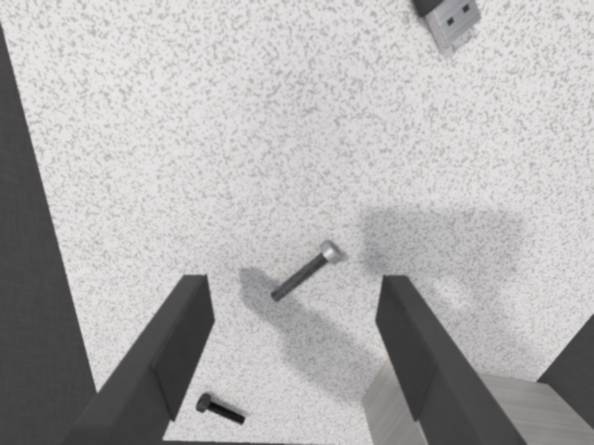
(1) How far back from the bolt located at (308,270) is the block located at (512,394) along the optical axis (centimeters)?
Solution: 3.9 cm
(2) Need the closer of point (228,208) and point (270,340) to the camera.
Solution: Point (228,208)
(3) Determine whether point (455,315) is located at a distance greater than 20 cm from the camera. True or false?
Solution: False
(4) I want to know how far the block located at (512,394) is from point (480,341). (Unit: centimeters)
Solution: 4.1 cm
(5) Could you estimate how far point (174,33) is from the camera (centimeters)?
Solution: 7.8 cm
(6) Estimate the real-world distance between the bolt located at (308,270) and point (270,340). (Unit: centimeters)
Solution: 5.7 cm
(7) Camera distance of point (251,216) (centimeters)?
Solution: 10.4 cm
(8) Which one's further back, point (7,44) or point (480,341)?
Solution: Point (480,341)
